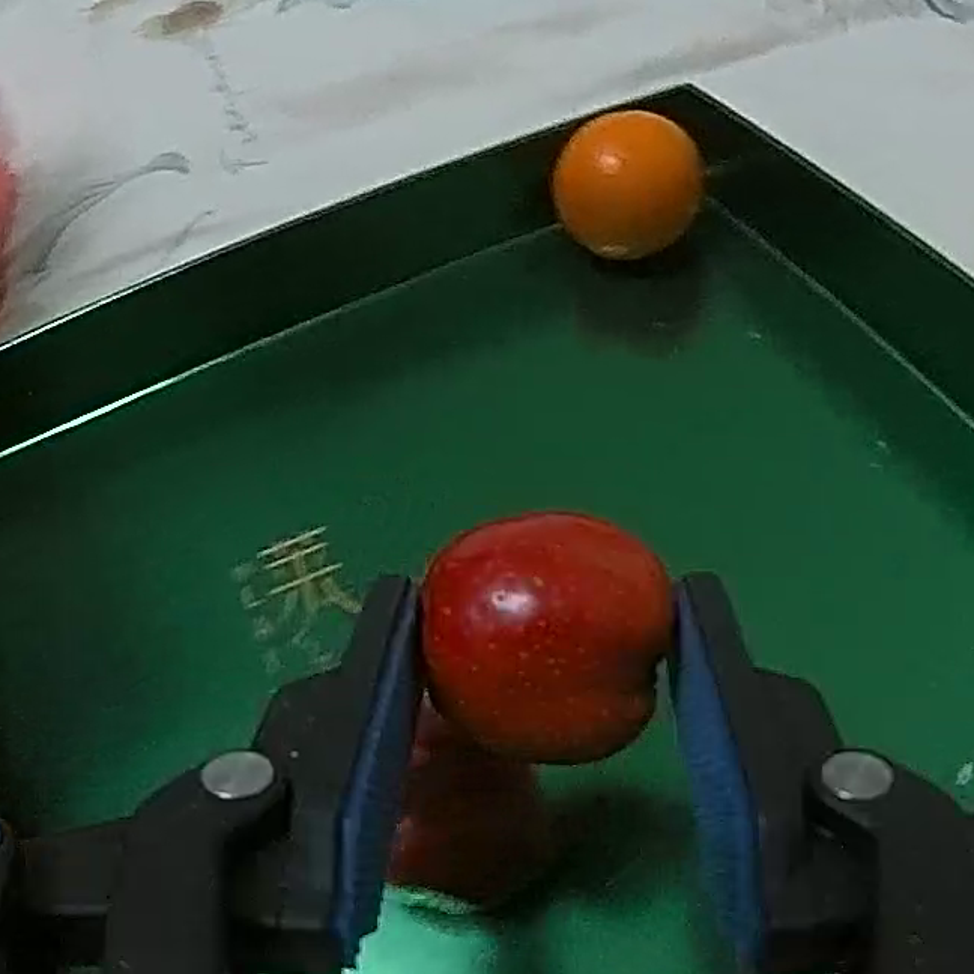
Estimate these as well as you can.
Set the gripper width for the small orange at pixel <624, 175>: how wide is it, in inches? 1.5 inches
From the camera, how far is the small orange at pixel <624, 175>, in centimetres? 23.2 centimetres
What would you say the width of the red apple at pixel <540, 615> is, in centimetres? 2.9 centimetres
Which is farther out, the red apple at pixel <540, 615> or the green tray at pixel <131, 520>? the green tray
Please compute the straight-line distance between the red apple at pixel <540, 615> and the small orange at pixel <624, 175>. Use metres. 0.151 metres
